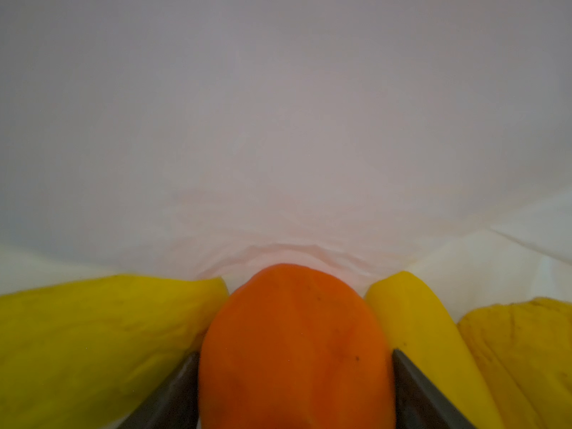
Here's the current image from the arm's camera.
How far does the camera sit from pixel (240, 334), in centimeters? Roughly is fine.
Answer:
8
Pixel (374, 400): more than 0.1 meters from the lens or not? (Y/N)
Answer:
N
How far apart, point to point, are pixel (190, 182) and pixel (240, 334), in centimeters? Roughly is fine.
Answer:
13
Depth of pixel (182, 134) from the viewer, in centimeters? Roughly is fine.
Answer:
19
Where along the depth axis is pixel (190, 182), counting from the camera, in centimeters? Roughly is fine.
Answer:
18
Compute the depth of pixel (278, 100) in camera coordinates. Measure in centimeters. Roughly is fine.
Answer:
20
